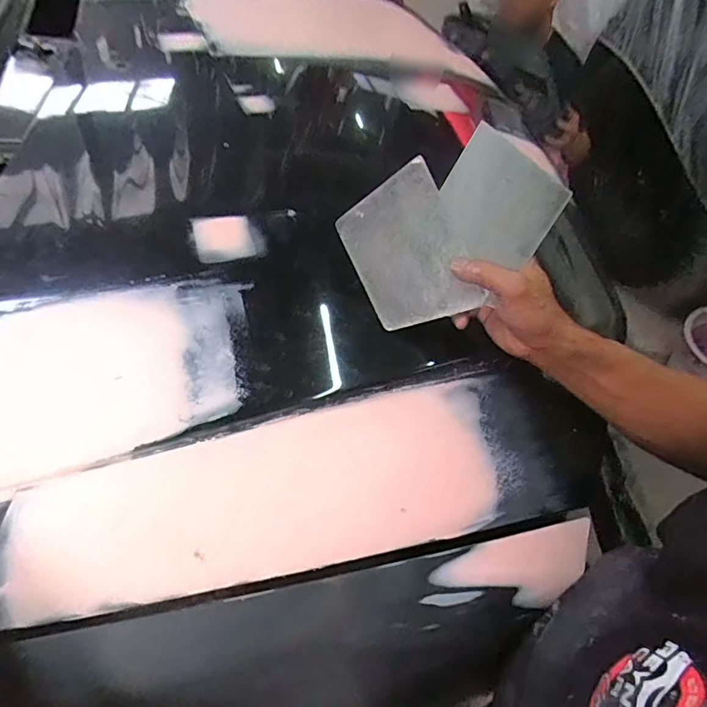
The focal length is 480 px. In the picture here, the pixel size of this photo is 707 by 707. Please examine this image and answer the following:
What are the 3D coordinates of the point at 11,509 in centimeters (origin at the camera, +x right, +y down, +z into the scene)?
(-23.5, 10.7, 33.0)

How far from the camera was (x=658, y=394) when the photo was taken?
41.1 centimetres

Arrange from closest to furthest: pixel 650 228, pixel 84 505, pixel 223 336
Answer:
pixel 84 505 < pixel 223 336 < pixel 650 228

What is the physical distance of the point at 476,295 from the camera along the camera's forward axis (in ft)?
1.39

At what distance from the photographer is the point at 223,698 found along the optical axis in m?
0.32

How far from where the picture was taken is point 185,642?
1.022 ft

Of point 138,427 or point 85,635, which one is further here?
point 138,427

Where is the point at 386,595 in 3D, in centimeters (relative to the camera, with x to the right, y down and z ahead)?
(2.4, 17.3, 34.4)

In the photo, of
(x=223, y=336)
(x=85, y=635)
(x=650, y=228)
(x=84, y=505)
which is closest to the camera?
(x=85, y=635)

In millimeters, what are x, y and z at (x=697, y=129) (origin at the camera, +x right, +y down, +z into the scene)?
(1083, -706, 1512)

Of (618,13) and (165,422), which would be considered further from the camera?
(618,13)

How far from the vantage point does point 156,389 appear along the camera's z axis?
1.263 feet

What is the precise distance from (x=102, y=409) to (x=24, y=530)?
0.309 feet

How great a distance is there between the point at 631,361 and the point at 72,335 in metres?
0.47

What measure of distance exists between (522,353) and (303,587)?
27.1 centimetres

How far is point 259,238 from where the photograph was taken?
48.9cm

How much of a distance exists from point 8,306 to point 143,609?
279mm

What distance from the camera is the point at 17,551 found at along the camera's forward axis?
12.47 inches

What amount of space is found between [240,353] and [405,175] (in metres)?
0.22

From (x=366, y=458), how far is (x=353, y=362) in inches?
3.26

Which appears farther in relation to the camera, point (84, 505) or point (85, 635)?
point (84, 505)

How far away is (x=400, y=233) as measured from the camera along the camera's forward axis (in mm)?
436

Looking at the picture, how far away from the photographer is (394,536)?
36.2 centimetres
